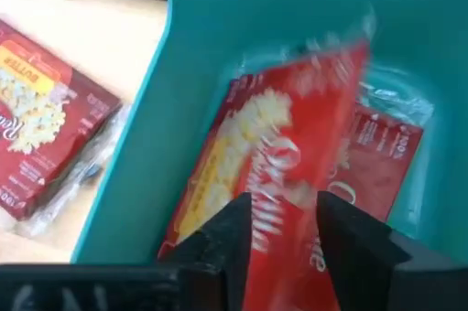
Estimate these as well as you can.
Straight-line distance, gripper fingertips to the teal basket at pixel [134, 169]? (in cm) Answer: The teal basket at pixel [134, 169] is located 7.3 cm from the end effector's fingertips.
